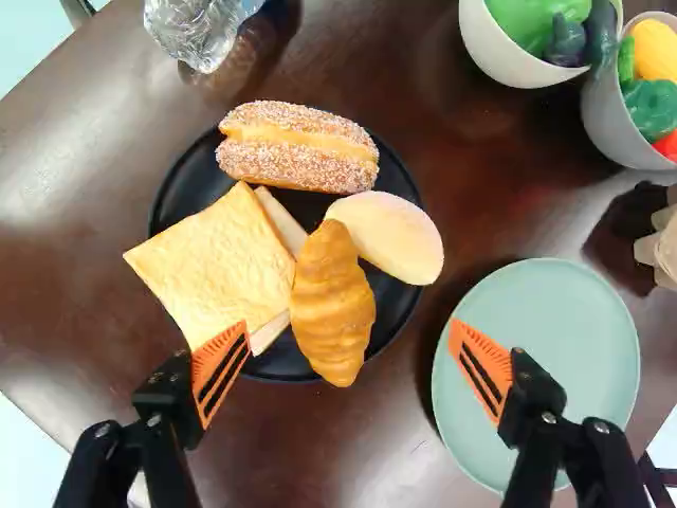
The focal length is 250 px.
the depth at pixel (307, 159)? Use cm. Roughly is fine. Close to 19 centimeters.
the depth at pixel (316, 489)? Use cm. Roughly is fine. Close to 25 centimeters.
the depth at pixel (587, 369)? Use cm. Roughly is fine. Close to 29 centimeters.
the depth at pixel (270, 279)? Use cm. Roughly is fine. Close to 21 centimeters.
